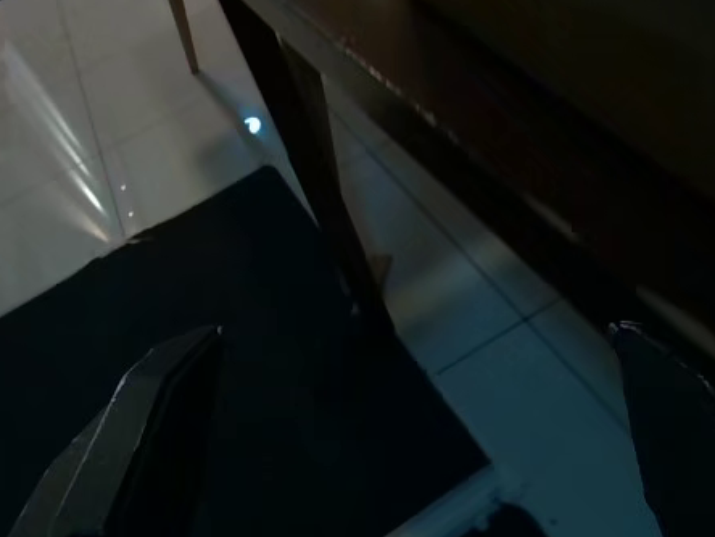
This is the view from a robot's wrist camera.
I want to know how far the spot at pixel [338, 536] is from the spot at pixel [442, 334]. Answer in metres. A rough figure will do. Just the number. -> 0.35
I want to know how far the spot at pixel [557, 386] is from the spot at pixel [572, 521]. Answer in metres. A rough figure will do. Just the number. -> 0.20
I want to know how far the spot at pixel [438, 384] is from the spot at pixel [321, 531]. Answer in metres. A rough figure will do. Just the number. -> 0.28
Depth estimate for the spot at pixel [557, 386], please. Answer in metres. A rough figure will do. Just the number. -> 0.96
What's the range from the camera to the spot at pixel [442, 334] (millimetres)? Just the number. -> 1074
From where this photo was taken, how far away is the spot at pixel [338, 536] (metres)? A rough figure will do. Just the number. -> 0.91
